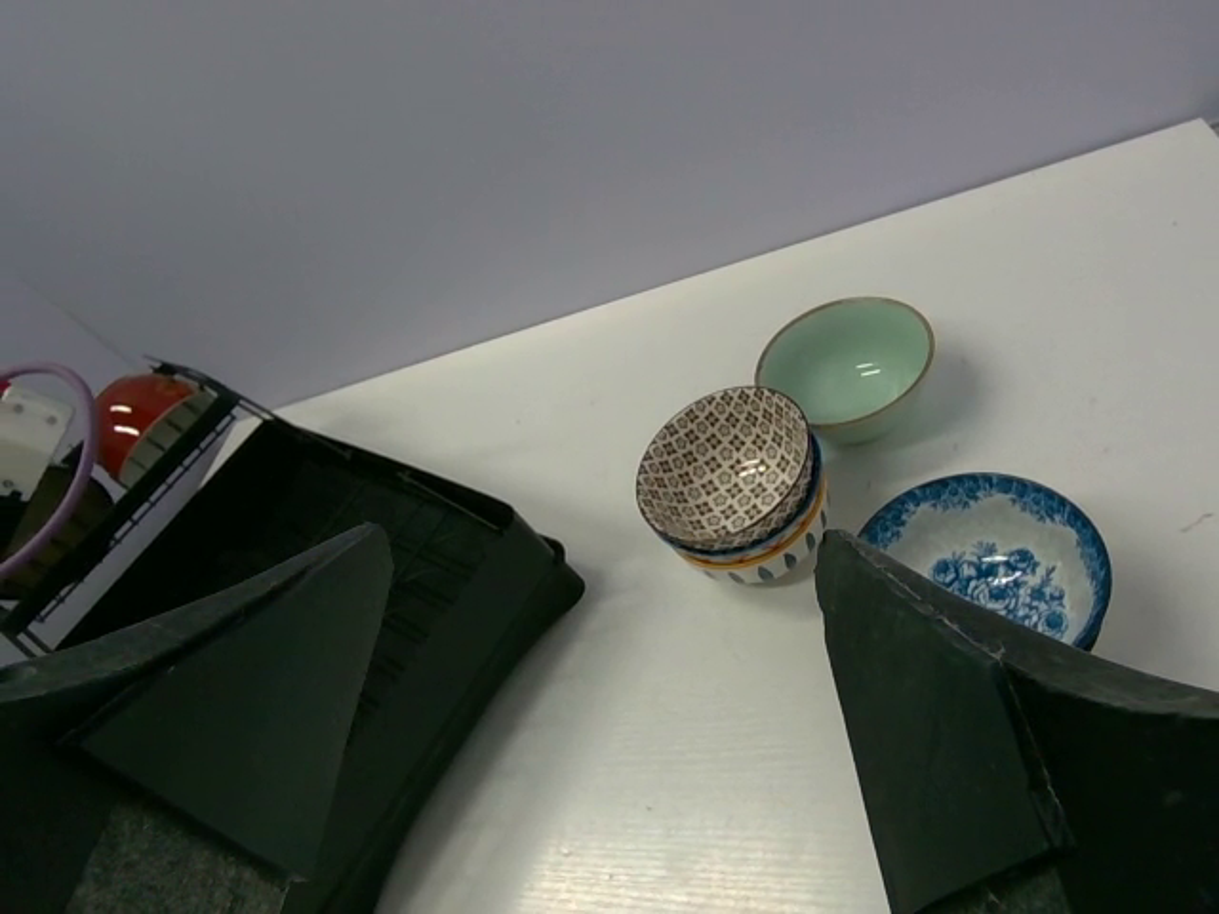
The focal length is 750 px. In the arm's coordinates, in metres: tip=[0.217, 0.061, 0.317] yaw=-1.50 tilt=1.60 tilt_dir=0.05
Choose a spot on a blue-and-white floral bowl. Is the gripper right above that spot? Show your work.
Blue-and-white floral bowl: pixel (997, 537)
Where the gripper would land: (907, 883)
Gap right in the picture ≈ 0.090 m
Gap up in the picture ≈ 0.147 m
Picture right, in the arm's axes = (cos(yaw), sin(yaw)) = (cos(-1.50), sin(-1.50)) = (0.071, -0.997)
Picture up, in the arm's axes = (-sin(yaw), cos(yaw)) = (0.997, 0.071)
Move = gap right * picture right + gap up * picture up = 0.090 * (0.071, -0.997) + 0.147 * (0.997, 0.071) = (0.153, -0.079) m
New position = tip + move = (0.217, 0.061) + (0.153, -0.079) = (0.370, -0.018) m
Length of the move = sqrt(0.153^2 + (-0.079)^2) = 0.172 m
Lined up (within 0.02 m)? 0.172 >= 0.02, so no
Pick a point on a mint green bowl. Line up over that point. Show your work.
Mint green bowl: pixel (852, 360)
Where the gripper would land: (907, 883)
Gap right in the picture ≈ 0.044 m, after correcting for the viewing angle (in raw pixels, the point is left of the landing spot)
Gap up in the picture ≈ 0.326 m
Picture right, in the arm's axes = (cos(yaw), sin(yaw)) = (cos(-1.50), sin(-1.50)) = (0.071, -0.997)
Picture up, in the arm's axes = (-sin(yaw), cos(yaw)) = (0.997, 0.071)
Move = gap right * picture right + gap up * picture up = 0.044 * (0.071, -0.997) + 0.326 * (0.997, 0.071) = (0.328, -0.021) m
New position = tip + move = (0.217, 0.061) + (0.328, -0.021) = (0.545, 0.040) m
Length of the move = sqrt(0.328^2 + (-0.021)^2) = 0.329 m
Lined up to begin with (within 0.02 m)? 0.329 >= 0.02, so no
